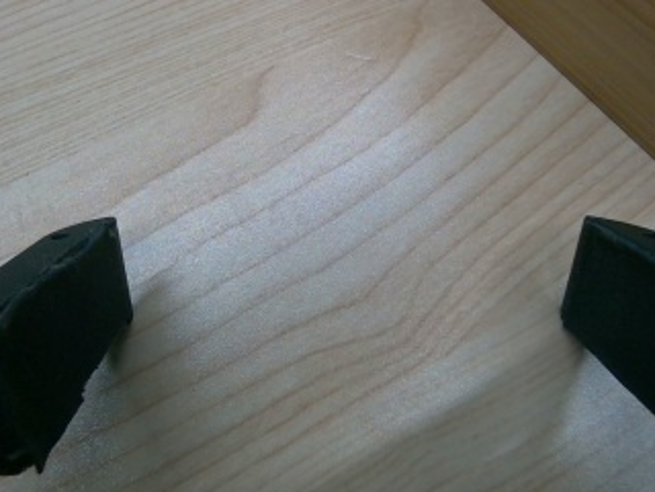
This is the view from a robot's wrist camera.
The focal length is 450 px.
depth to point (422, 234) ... 12 cm
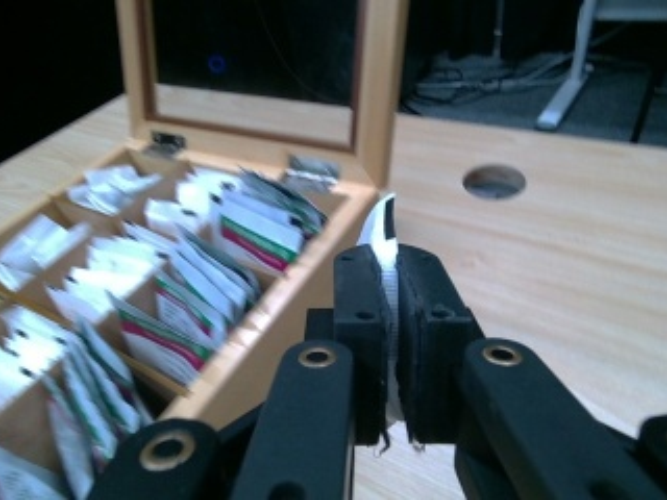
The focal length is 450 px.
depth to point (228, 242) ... 26 cm
